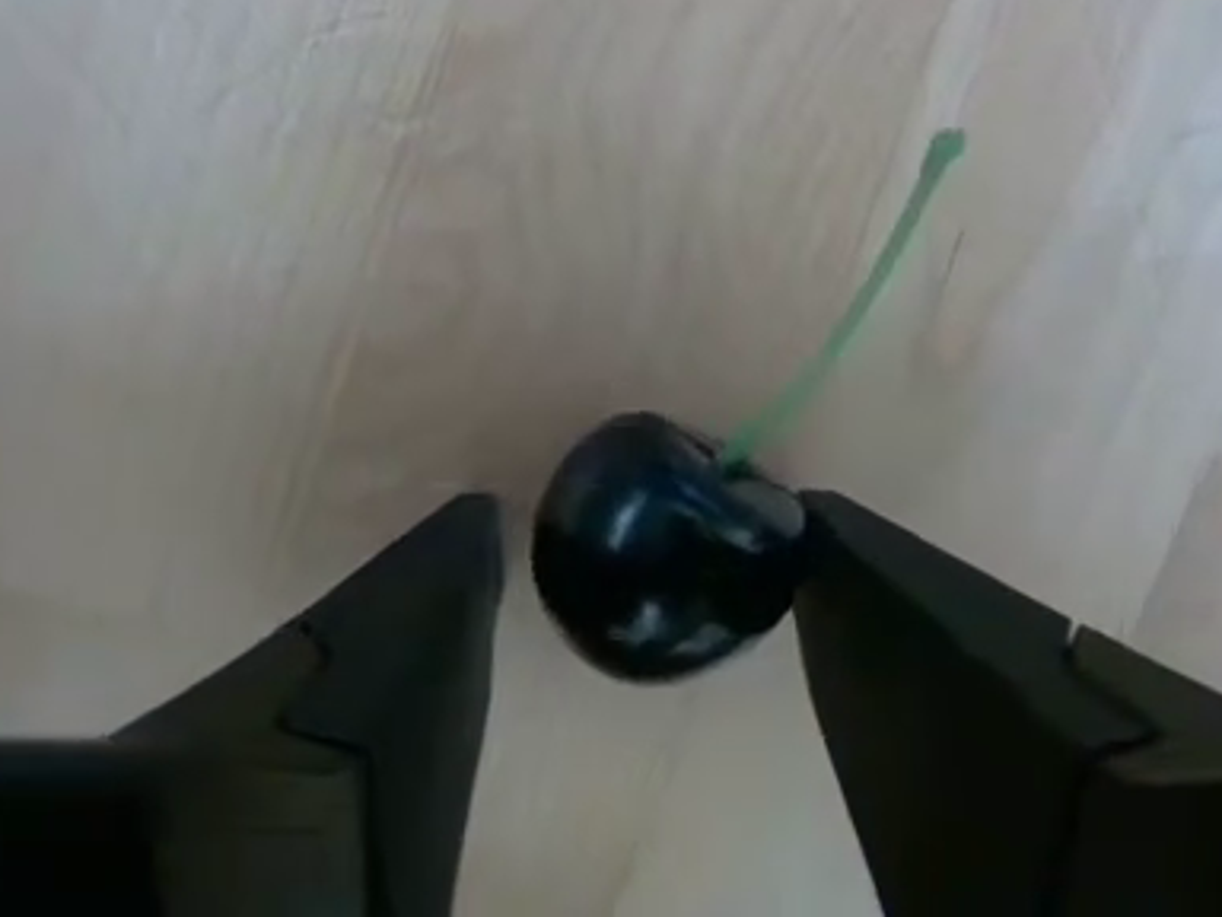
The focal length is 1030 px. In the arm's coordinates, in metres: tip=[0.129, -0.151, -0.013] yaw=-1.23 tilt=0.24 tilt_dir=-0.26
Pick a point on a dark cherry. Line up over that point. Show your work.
Dark cherry: pixel (663, 533)
Spot straight below the gripper: (616, 533)
Gap right in the picture: about 0.004 m
Gap up in the picture: about 0.001 m
Picture right, in the arm's axes = (cos(yaw), sin(yaw)) = (cos(-1.23), sin(-1.23)) = (0.334, -0.942)
Picture up, in the arm's axes = (-sin(yaw), cos(yaw)) = (0.942, 0.334)
Move = gap right * picture right + gap up * picture up = 0.004 * (0.334, -0.942) + 0.001 * (0.942, 0.334) = (0.002, -0.003) m
Target = tip + move = (0.129, -0.151) + (0.002, -0.003) = (0.131, -0.154) m
Length of the move = sqrt(0.002^2 + (-0.003)^2) = 0.004 m
Lined up already (within 0.02 m)? 0.004 < 0.02, so yes
